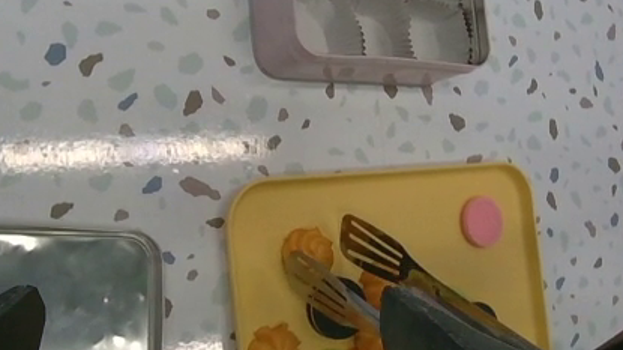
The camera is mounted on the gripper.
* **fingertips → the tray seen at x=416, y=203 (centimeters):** 37.0
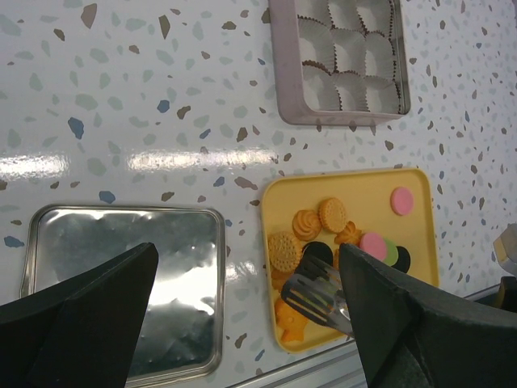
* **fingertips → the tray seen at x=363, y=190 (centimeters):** 35.2
